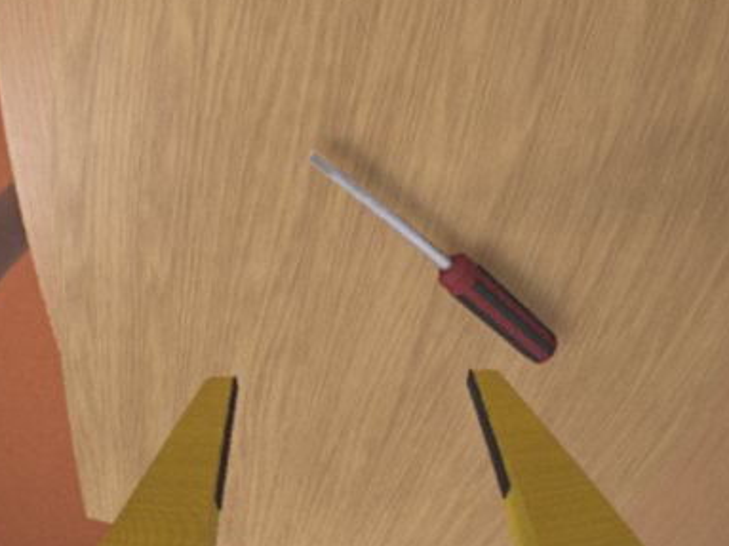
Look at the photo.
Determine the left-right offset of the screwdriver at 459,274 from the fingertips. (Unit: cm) Right by 4.5 cm.
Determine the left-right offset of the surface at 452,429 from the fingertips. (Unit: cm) Right by 6.2 cm.
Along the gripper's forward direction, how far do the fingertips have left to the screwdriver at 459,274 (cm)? About 6.3 cm.
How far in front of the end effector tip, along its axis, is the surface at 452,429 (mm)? About 76 mm.
